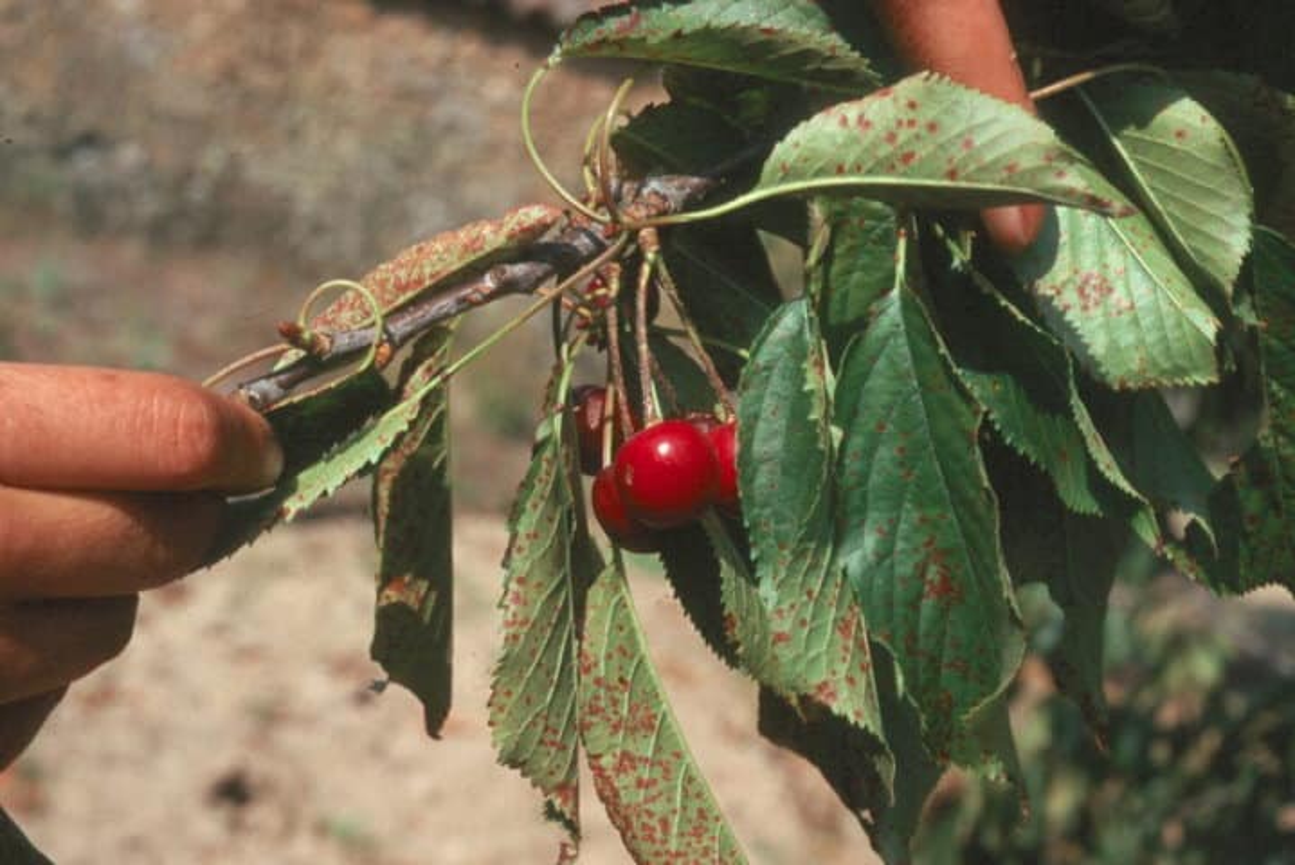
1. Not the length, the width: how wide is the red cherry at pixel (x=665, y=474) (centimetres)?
2.0 cm
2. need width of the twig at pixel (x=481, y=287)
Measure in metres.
0.006 m
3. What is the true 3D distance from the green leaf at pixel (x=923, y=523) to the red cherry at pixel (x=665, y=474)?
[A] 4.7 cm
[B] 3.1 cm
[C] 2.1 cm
A
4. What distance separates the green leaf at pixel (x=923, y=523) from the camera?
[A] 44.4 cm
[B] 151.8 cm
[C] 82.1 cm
A
